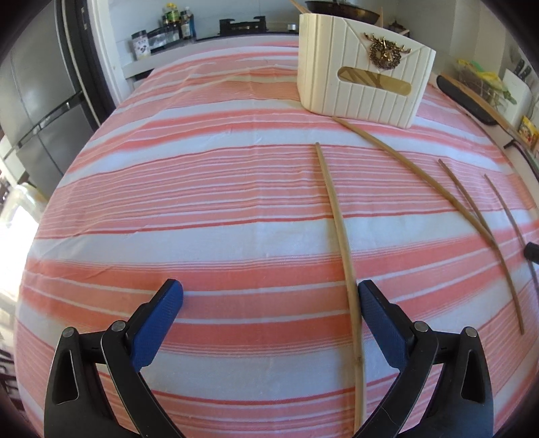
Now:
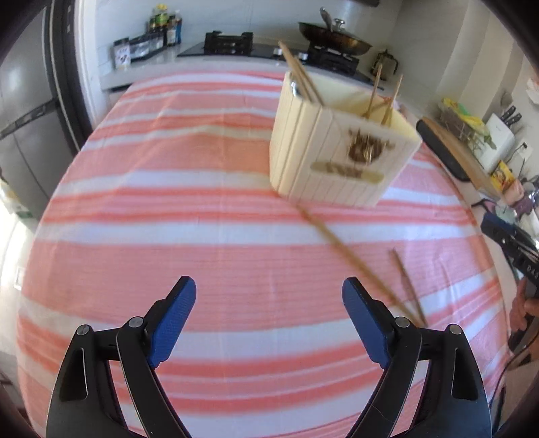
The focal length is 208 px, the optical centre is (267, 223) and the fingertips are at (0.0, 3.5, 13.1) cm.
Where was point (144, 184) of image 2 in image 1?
[173, 117]
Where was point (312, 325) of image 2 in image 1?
[373, 217]
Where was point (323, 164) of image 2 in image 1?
[349, 72]
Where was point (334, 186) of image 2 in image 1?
[365, 98]
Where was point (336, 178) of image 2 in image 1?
[365, 87]
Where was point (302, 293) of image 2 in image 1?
[355, 185]
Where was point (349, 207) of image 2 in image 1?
[385, 124]
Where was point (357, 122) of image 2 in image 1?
[371, 28]
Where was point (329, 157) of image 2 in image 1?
[354, 62]
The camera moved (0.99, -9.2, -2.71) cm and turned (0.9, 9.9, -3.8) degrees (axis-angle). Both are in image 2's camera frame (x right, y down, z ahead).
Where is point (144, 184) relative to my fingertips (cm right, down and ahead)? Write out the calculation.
Same point in image 1: (173, 117)
Lens distortion: too large to triangulate
Depth by eye ≈ 22.9 cm
Right of the camera ≈ -15.8 cm
Down from the camera ≈ -4.9 cm
Offset = (right, down, depth) − fingertips = (-15.8, -4.9, 22.9) − (0.0, 3.5, 13.1) = (-15.8, -8.4, 9.8) cm
Would the fingertips close on that exact spot? no
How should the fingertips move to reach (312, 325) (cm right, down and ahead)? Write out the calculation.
Same point in image 1: (373, 217)
Lens distortion: too large to triangulate
Depth by eye ≈ 17.4 cm
Right of the camera ≈ 4.1 cm
Down from the camera ≈ 9.5 cm
Offset = (right, down, depth) − fingertips = (4.1, 9.5, 17.4) − (0.0, 3.5, 13.1) = (4.1, 6.0, 4.3) cm
Would the fingertips close on that exact spot? no
